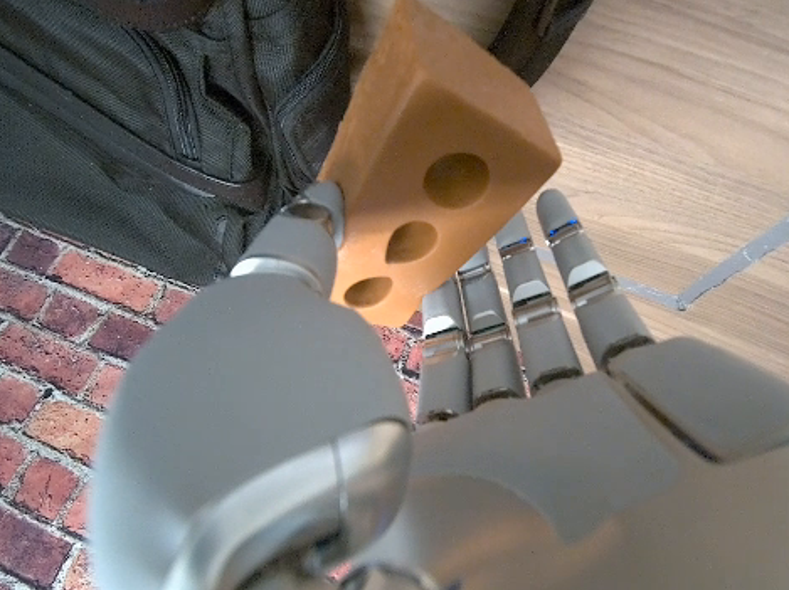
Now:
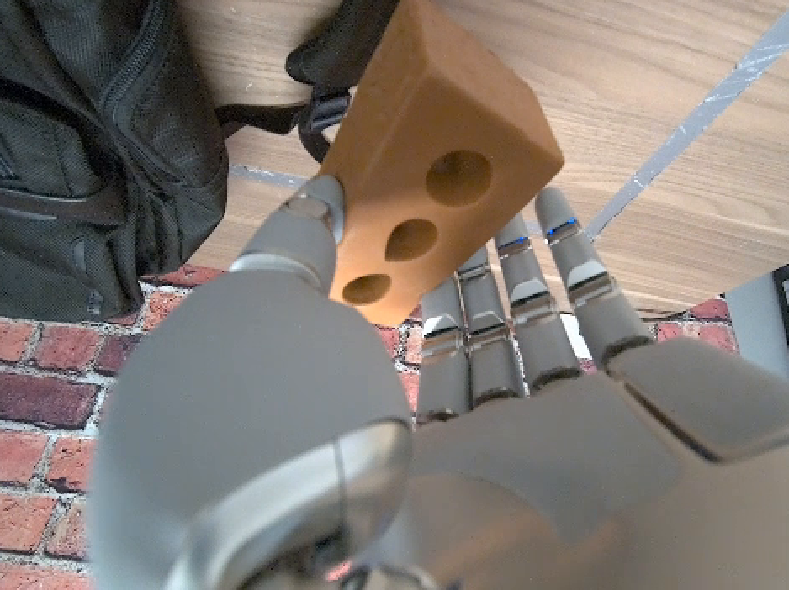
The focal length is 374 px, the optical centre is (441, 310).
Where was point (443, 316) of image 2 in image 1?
moved
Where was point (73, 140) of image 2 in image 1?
[246, 136]
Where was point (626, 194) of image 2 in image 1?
[731, 266]
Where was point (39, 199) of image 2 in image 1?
[208, 179]
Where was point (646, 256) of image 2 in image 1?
[744, 337]
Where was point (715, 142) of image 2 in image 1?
out of view
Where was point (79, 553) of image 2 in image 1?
hidden
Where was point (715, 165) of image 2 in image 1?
out of view
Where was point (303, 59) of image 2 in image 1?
hidden
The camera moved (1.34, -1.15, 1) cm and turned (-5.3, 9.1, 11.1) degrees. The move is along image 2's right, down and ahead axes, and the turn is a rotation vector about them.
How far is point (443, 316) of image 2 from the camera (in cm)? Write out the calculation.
Same point in image 1: it moved, so can't triangulate
Estimated depth ≈ 13.9 cm
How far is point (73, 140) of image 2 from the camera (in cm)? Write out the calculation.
Same point in image 1: (246, 136)
Lens distortion: small, but non-square pixels can throw off triangulation
Estimated depth ≈ 19.9 cm
